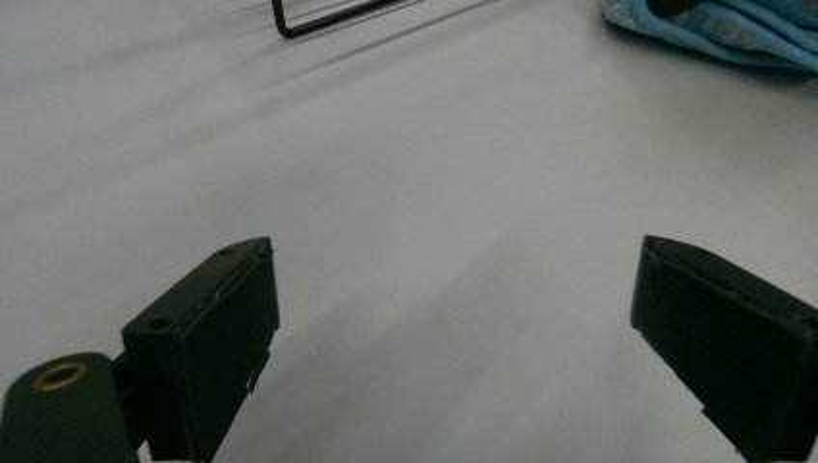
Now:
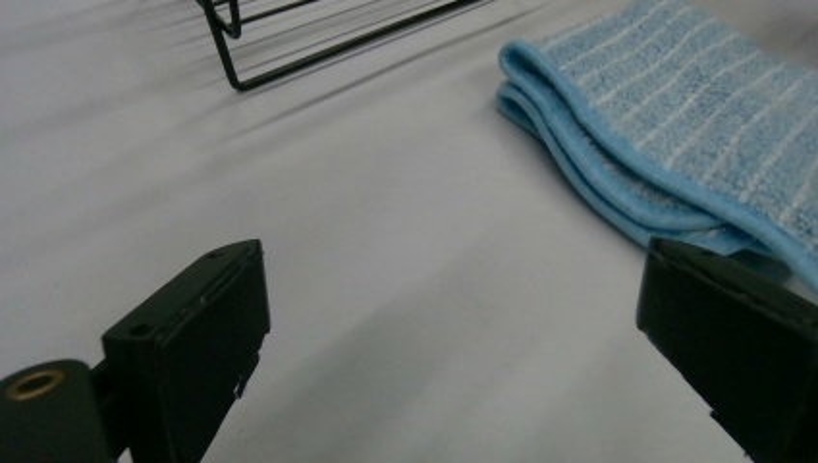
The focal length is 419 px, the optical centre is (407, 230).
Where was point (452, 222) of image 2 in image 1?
[509, 164]
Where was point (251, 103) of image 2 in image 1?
[300, 48]
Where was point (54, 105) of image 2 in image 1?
[101, 46]
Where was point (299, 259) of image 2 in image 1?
[360, 194]
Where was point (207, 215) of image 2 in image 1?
[263, 150]
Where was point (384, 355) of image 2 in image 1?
[453, 285]
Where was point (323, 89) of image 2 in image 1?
[369, 39]
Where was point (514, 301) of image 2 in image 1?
[578, 239]
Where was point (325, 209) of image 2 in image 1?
[381, 148]
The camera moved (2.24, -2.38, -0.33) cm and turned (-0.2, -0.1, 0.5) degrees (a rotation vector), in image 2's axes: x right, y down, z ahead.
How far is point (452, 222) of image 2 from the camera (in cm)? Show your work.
Match in image 1: (509, 164)
Lens distortion: small
Corrected for the turn = (509, 164) rotated by (0.2, 0.1, -0.5) degrees = (509, 162)
Disparity in y = 162 - 222 = -60 px
Pixels from centre = 162 - 230 = -68 px
Depth = (focal length * move down - pixels from centre * move ahead) / disparity = (419 * (-2.38) - (-68) * (-0.33)) / (-60) = (-997.22 - 22.44) / (-60) = -1019.66 / (-60) = 17.0 cm
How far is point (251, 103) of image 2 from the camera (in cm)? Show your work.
Match in image 1: (300, 48)
Lens distortion: small
Corrected for the turn = (300, 48) rotated by (0.2, 0.1, -0.5) degrees = (299, 47)
Disparity in y = 47 - 103 = -56 px
Pixels from centre = 47 - 230 = -183 px
Depth = (focal length * move down - pixels from centre * move ahead) / disparity = (419 * (-2.38) - (-183) * (-0.33)) / (-56) = (-997.22 - 60.39) / (-56) = -1057.61 / (-56) = 18.9 cm
